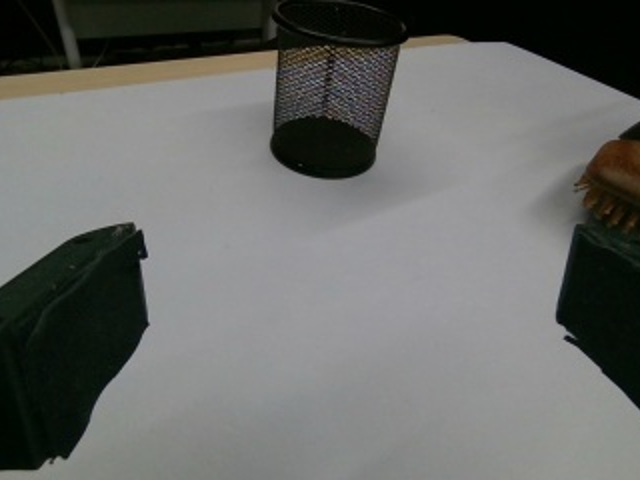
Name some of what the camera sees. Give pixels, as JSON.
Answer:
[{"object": "black mesh cup", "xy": [331, 85]}]

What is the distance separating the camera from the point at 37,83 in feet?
1.362

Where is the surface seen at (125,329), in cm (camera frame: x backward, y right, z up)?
(-8.2, -3.7, -1.7)

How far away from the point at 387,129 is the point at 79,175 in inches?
9.75

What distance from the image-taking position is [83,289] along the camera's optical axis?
0.070 meters

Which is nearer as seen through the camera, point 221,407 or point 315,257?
point 221,407

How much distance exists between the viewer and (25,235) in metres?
0.240

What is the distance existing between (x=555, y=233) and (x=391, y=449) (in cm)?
20.5

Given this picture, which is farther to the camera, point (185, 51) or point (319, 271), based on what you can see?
point (185, 51)

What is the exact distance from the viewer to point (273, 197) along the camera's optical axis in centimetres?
29.3

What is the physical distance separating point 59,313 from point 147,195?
22.9cm

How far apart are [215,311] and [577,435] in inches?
6.96

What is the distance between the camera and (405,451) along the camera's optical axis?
0.579 ft

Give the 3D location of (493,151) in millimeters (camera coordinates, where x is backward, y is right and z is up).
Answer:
(-380, 152, 78)

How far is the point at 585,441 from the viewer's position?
0.189 metres

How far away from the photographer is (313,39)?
252 mm

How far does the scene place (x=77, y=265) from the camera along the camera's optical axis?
0.071 m

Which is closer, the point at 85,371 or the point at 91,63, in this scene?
the point at 85,371
